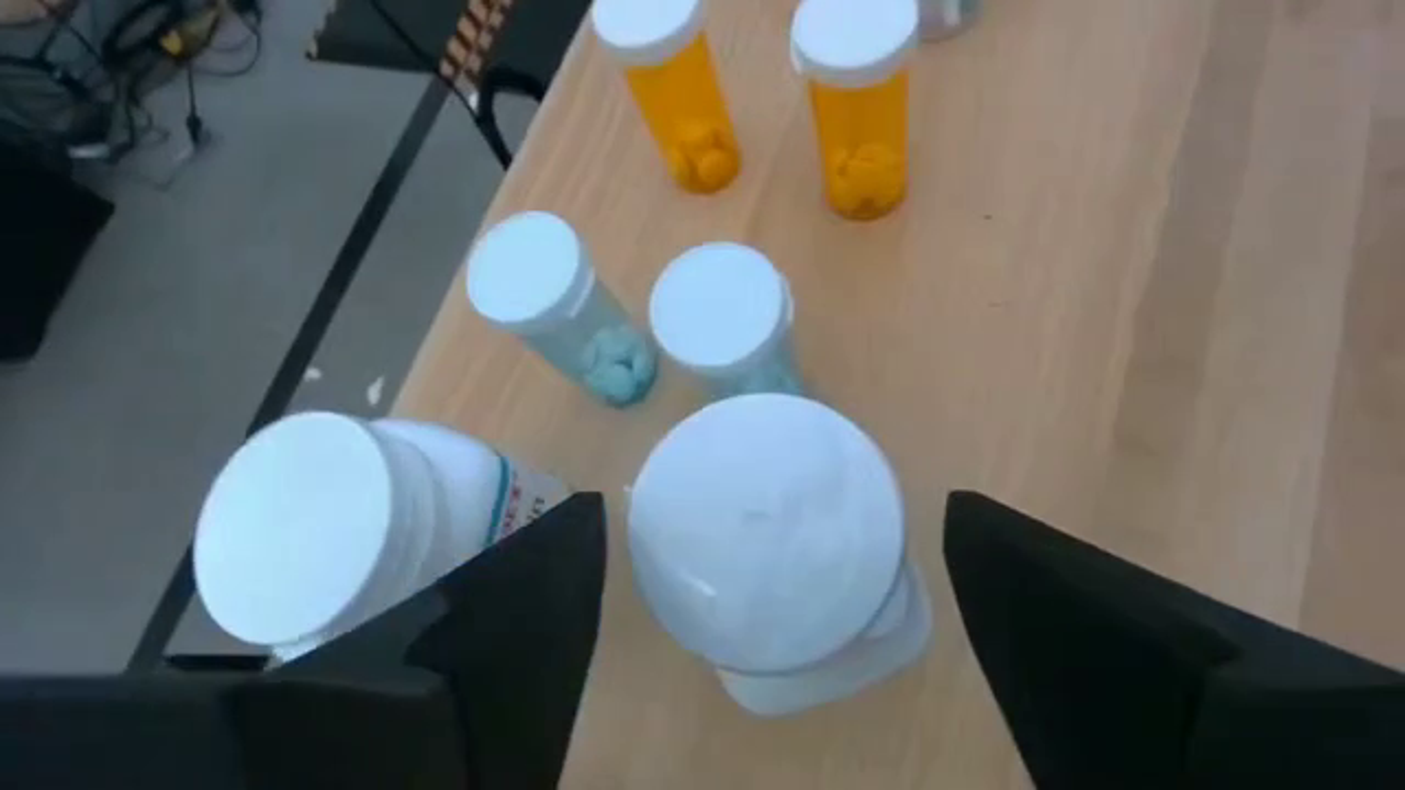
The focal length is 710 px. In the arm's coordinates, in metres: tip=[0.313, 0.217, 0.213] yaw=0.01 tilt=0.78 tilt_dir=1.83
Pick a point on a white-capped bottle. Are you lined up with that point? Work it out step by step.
White-capped bottle: pixel (769, 551)
Where the gripper would land if it went straight down: (774, 526)
Error right in the picture ≈ 0.002 m
Error up in the picture ≈ -0.007 m
Picture right, in the arm's axes = (cos(yaw), sin(yaw)) = (cos(0.01), sin(0.01)) = (1.000, 0.010)
Picture up, in the arm's axes = (-sin(yaw), cos(yaw)) = (-0.010, 1.000)
Move = error right × picture right + error up × picture up = 0.002 × (1.000, 0.010) + (-0.007) × (-0.010, 1.000) = (0.002, -0.007) m
Goal = tip + move = (0.313, 0.217) + (0.002, -0.007) = (0.315, 0.210) m
Length of the move = √(0.002² + (-0.007)²) = 0.007 m
Lined up (within 0.02 m)? 0.007 < 0.02, so yes
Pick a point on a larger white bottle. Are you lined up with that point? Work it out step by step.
Larger white bottle: pixel (332, 527)
Where the gripper would land if it went straight down: (774, 526)
Error right in the picture ≈ -0.069 m
Error up in the picture ≈ 0.001 m
Picture right, in the arm's axes = (cos(yaw), sin(yaw)) = (cos(0.01), sin(0.01)) = (1.000, 0.010)
Picture up, in the arm's axes = (-sin(yaw), cos(yaw)) = (-0.010, 1.000)
Move = error right × picture right + error up × picture up = -0.069 × (1.000, 0.010) + 0.001 × (-0.010, 1.000) = (-0.069, 0.000) m
Goal = tip + move = (0.313, 0.217) + (-0.069, 0.000) = (0.244, 0.217) m
Length of the move = √((-0.069)² + 0.000²) = 0.069 m
Lined up (within 0.02 m)? 0.069 ≥ 0.02, so no
